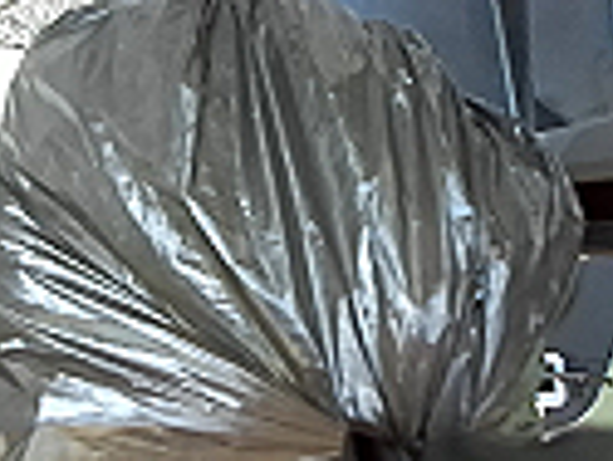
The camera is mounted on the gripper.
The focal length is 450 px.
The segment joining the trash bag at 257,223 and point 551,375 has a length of 488 mm.
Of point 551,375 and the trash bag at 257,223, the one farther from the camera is point 551,375.
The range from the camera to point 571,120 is 506 mm.
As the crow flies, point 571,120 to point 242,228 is 511 mm.
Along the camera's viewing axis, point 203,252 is 131 mm out.
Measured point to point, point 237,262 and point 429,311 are 55 mm apart.
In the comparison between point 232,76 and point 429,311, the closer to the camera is point 429,311.
